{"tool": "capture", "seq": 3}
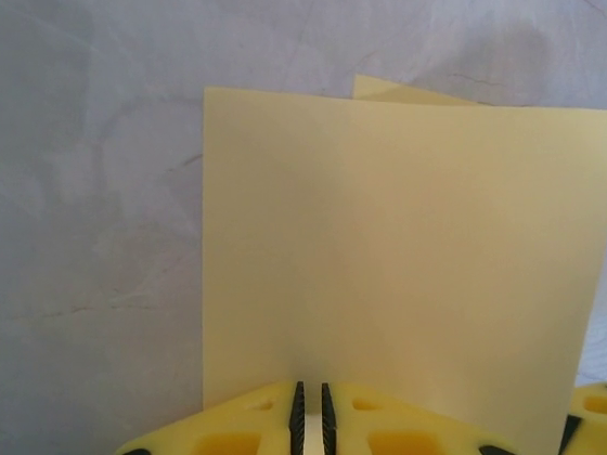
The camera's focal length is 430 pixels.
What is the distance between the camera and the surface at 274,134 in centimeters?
7.4 cm.

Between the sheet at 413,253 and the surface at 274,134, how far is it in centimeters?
4.9 cm.

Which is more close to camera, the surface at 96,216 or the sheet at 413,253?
The surface at 96,216.

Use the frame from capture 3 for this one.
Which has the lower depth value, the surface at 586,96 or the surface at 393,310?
The surface at 393,310.

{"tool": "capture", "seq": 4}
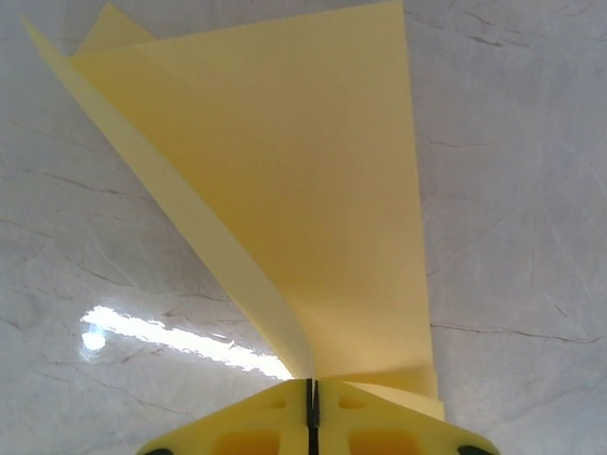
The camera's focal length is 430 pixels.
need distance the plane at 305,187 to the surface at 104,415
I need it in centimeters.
8.8 cm.

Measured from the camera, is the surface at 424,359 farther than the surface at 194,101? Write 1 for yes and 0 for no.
1

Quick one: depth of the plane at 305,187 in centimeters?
11.4 cm.

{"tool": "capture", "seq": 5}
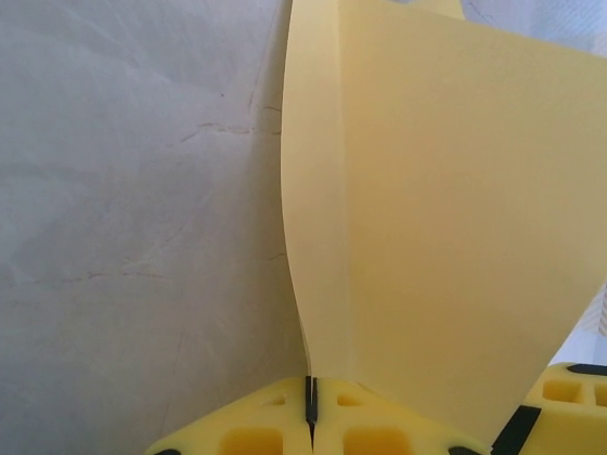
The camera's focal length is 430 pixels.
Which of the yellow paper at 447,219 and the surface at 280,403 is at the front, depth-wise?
The surface at 280,403.

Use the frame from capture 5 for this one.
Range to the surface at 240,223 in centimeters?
8.7 cm.

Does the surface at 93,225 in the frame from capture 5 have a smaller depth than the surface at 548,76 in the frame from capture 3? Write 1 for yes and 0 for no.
1

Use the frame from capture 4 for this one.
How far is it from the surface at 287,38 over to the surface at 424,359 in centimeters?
10.0 cm.

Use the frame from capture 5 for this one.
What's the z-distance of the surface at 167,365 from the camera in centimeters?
7.9 cm.

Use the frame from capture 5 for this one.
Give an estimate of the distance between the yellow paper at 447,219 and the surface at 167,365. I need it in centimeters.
7.0 cm.

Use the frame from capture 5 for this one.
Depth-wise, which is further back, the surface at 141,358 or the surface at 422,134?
The surface at 422,134.

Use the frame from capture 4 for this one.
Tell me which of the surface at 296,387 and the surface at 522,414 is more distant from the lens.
The surface at 522,414.

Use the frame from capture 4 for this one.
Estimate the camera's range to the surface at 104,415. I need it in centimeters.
12.1 cm.

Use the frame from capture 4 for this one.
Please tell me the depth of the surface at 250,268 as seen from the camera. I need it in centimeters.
11.8 cm.

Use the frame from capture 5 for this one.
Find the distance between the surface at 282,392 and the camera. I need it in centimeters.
8.1 cm.

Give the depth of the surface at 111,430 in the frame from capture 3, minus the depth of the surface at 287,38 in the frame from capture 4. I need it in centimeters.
-3.3 cm.

